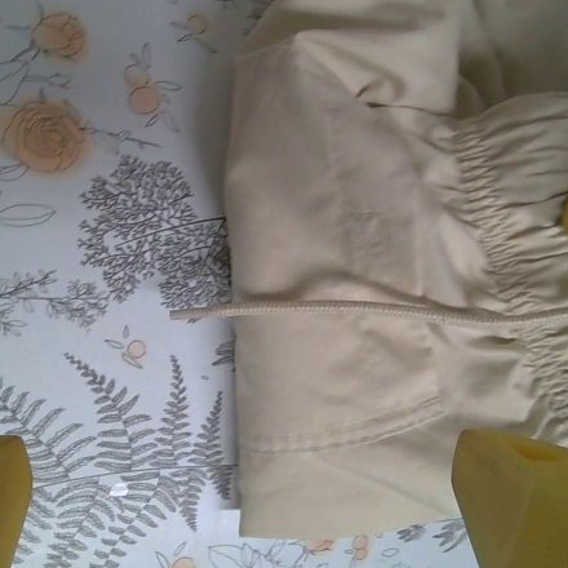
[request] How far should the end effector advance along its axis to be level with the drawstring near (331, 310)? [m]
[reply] 0.090 meters.
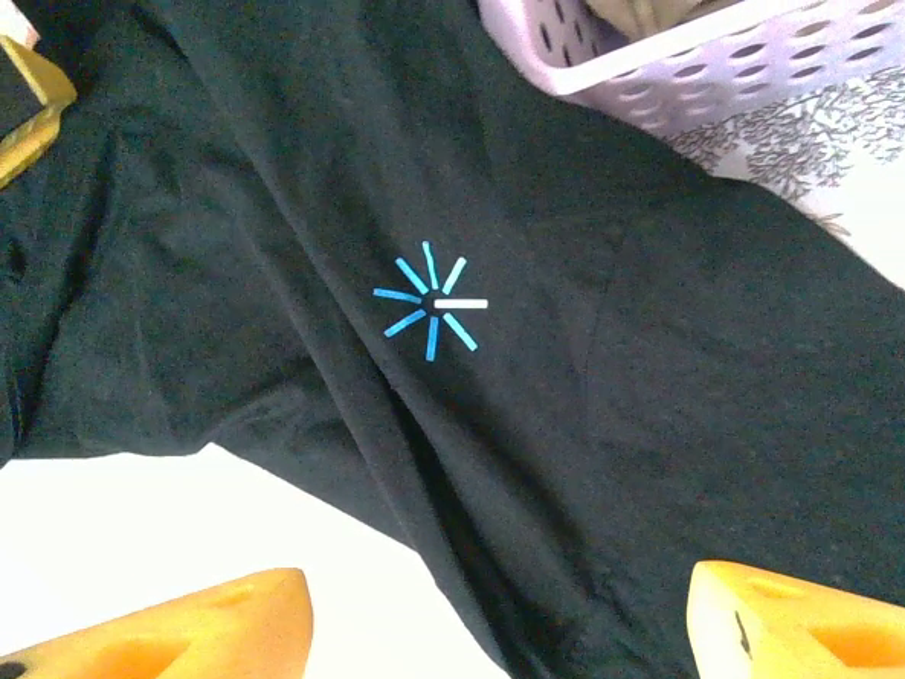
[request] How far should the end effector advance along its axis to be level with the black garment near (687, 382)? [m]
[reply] 0.124 meters.
